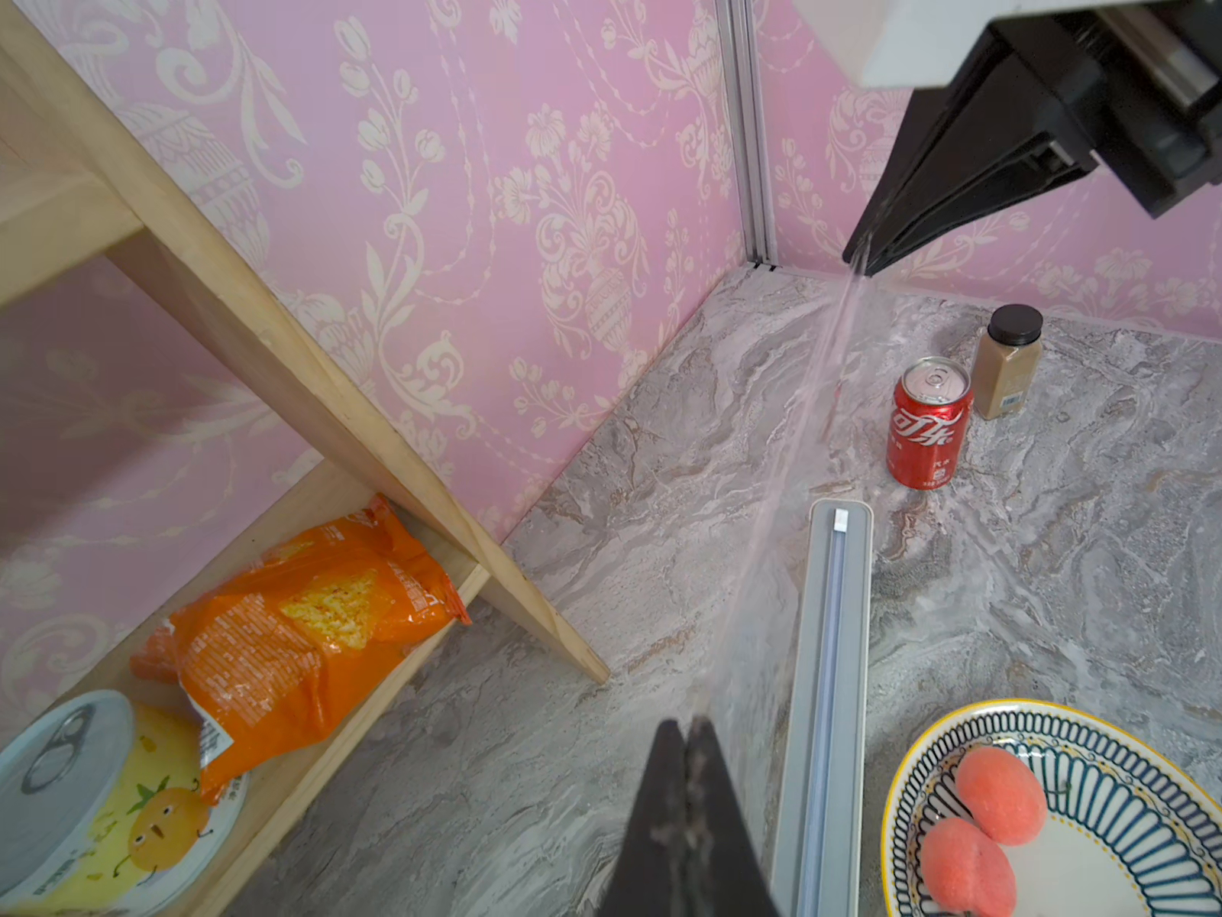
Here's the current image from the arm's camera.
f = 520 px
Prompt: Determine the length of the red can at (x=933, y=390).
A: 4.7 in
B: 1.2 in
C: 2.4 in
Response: A

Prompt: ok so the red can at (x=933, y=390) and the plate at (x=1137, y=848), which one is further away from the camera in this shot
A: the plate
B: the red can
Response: B

